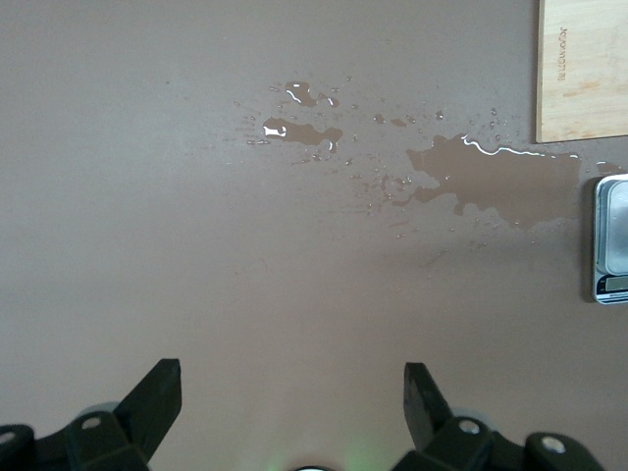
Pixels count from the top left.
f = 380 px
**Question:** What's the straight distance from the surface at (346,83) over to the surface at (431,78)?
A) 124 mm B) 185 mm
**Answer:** A) 124 mm

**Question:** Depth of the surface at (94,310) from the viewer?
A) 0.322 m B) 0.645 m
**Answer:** B) 0.645 m

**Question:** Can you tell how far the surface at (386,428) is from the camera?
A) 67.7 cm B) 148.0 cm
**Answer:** A) 67.7 cm

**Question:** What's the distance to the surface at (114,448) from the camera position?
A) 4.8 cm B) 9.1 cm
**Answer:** B) 9.1 cm

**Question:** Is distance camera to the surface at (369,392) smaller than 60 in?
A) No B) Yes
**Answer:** B) Yes

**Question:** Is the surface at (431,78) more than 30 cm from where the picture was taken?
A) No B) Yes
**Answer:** B) Yes

